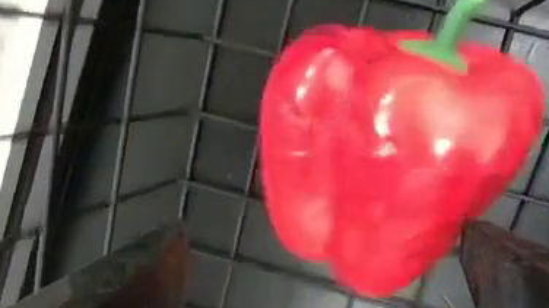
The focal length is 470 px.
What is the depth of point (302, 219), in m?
0.124
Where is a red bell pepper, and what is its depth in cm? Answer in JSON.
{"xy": [397, 137], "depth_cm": 9.9}
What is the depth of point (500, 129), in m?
0.099
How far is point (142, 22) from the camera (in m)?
0.138
